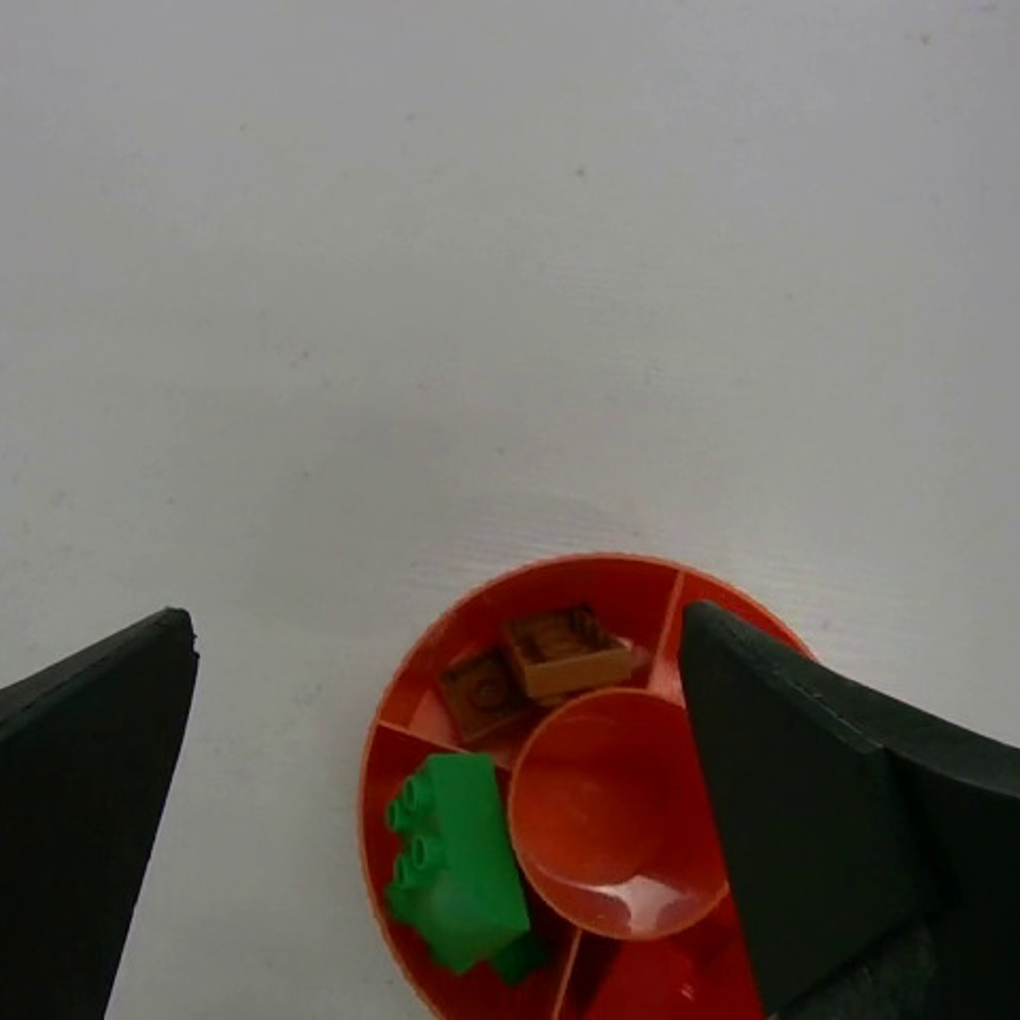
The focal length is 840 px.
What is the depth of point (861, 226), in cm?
40.3
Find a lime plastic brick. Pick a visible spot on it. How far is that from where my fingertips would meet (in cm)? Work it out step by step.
Where the fingertips would meet: pixel (435, 625), depth: about 14.9 cm
Lime plastic brick: pixel (453, 891), depth: about 21.4 cm
Forward = object depth - fingertip depth = 21.4 - 14.9 = 6.5 cm
Right of the fingertips: about 0.2 cm
Down from the fingertips: about 7.7 cm
Total distance = sqrt(forward^2 + right^2 + down^2) = sqrt(6.5^2 + 0.2^2 + 7.7^2) = 10.1 cm
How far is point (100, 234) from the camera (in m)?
0.413
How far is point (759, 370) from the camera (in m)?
0.381
